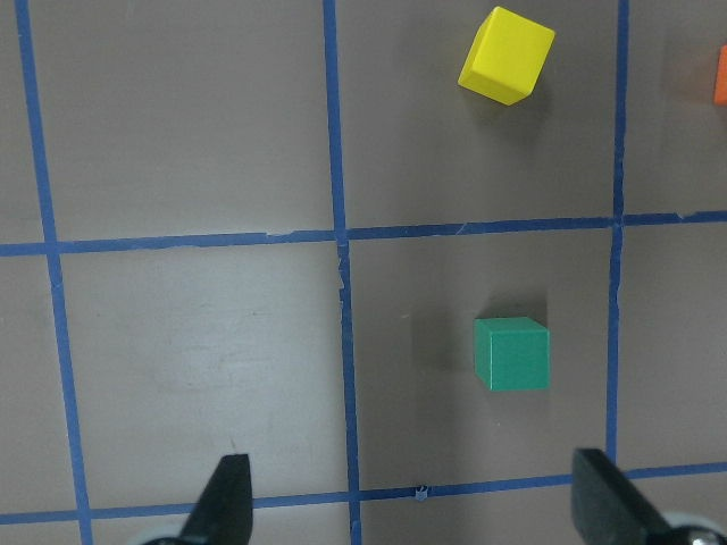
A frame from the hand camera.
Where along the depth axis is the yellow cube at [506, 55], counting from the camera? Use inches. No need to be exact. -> ~15 in
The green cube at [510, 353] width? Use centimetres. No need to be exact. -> ~6 cm
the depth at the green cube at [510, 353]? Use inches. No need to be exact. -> ~16 in
